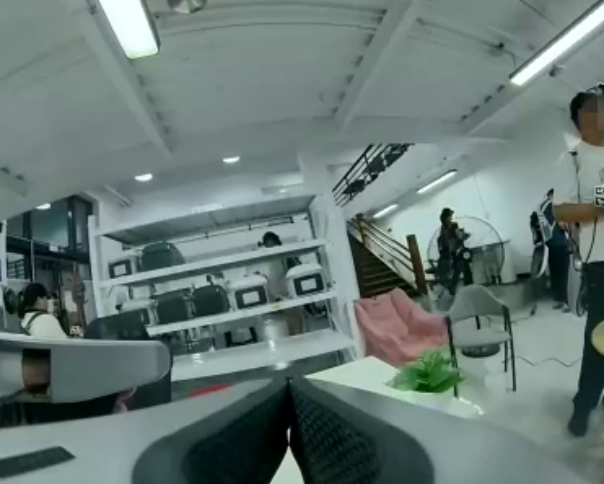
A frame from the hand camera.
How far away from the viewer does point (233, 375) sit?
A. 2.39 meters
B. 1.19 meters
A. 2.39 meters

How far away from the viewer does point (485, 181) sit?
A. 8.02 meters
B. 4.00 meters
B. 4.00 meters

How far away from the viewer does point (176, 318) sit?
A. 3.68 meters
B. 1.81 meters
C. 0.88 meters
B. 1.81 meters

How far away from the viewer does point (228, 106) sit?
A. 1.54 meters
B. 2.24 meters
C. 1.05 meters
B. 2.24 meters

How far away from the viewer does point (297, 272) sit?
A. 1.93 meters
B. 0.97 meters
A. 1.93 meters

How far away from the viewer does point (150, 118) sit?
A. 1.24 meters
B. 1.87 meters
B. 1.87 meters

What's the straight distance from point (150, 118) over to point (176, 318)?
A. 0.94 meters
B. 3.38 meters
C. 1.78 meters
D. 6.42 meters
C. 1.78 meters

